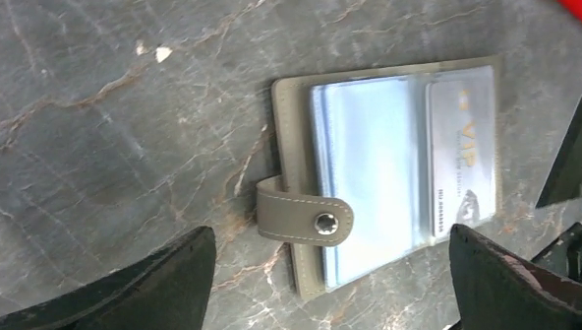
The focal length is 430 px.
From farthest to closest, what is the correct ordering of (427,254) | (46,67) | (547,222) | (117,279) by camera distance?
1. (547,222)
2. (427,254)
3. (46,67)
4. (117,279)

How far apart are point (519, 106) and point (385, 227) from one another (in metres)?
0.14

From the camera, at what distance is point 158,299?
103 mm

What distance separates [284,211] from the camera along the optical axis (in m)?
0.18

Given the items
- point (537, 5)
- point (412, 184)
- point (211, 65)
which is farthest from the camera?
point (537, 5)

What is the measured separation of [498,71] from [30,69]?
0.25 m

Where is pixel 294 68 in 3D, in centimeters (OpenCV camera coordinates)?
(0.2, -4.2, 19.0)

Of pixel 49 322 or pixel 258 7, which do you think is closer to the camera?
pixel 49 322

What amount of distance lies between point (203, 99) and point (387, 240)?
11.5 centimetres

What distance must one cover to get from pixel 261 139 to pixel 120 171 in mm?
57

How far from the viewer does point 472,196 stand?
9.60 inches

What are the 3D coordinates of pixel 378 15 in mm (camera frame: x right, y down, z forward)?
(43, -74, 209)

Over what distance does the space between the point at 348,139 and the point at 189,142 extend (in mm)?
70

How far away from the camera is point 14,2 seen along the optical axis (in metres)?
0.14

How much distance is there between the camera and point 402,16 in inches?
8.52

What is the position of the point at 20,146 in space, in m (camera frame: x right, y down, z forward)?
(-0.086, -0.006, 0.146)

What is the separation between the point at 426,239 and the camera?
0.23 m

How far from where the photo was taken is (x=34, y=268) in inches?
5.98

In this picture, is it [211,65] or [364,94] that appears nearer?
[211,65]

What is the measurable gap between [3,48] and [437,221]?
204 mm

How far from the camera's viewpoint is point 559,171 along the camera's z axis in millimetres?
183

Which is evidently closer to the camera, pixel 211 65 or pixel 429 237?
pixel 211 65

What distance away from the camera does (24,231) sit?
0.15 m
